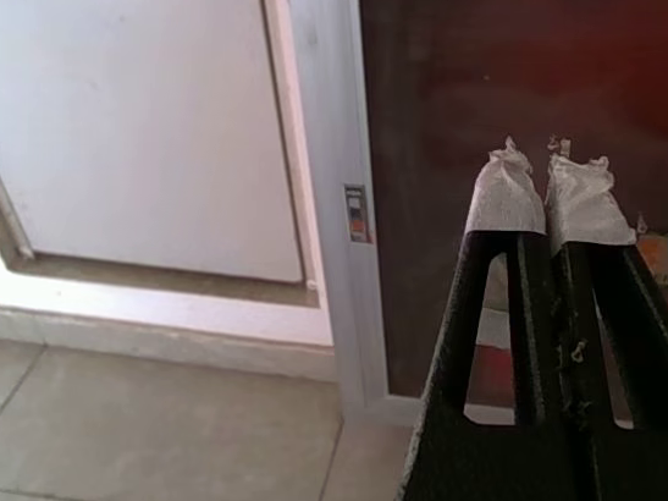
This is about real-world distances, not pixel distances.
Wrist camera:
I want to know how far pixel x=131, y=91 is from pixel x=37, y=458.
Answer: 0.65 metres
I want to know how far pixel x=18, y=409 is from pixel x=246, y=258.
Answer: 0.49 metres
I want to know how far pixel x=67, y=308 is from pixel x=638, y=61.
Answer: 1.17 metres
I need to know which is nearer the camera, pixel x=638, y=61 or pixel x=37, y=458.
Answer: pixel x=638, y=61
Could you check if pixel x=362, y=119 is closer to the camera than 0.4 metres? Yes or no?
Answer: no
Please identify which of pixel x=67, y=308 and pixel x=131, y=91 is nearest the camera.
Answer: pixel x=131, y=91
